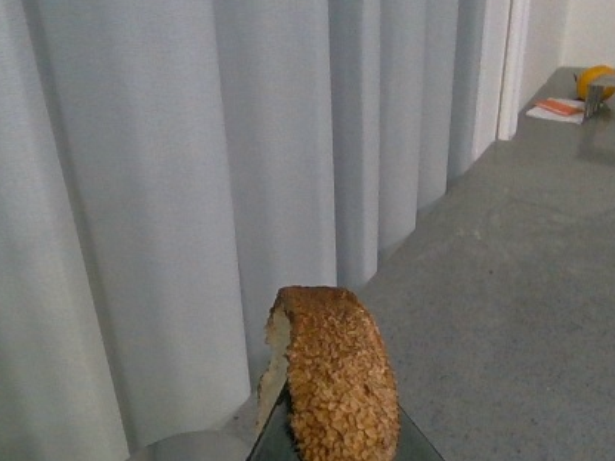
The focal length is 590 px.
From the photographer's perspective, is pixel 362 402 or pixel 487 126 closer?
pixel 362 402

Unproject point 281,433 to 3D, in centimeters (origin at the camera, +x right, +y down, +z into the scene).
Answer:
(-0.3, 2.7, 7.7)

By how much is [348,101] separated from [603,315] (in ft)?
1.085

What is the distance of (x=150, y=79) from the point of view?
371 mm

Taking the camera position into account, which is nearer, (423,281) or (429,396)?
(429,396)

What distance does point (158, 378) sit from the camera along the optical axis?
47.1 cm

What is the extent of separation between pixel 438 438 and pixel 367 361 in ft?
1.397

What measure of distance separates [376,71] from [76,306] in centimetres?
37.7

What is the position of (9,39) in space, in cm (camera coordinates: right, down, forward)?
(-14.1, -9.1, 27.0)

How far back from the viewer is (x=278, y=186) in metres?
0.533

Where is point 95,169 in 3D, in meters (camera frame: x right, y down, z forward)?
(-0.145, -0.042, 0.394)

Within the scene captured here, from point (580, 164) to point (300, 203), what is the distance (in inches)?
22.76

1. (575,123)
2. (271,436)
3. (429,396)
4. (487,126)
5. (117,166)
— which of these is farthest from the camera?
(575,123)

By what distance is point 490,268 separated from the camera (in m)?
0.691

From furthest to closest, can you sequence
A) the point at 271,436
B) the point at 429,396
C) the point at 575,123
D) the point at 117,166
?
the point at 575,123, the point at 429,396, the point at 117,166, the point at 271,436

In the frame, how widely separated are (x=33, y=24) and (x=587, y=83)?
1.029 m

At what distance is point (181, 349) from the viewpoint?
0.465 metres

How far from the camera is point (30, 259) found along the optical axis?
1.032ft

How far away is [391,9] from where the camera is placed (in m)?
0.611

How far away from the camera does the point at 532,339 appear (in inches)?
22.60

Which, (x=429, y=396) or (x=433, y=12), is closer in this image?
(x=429, y=396)

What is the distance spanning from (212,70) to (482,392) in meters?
0.350

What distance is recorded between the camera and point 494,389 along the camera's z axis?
518 mm
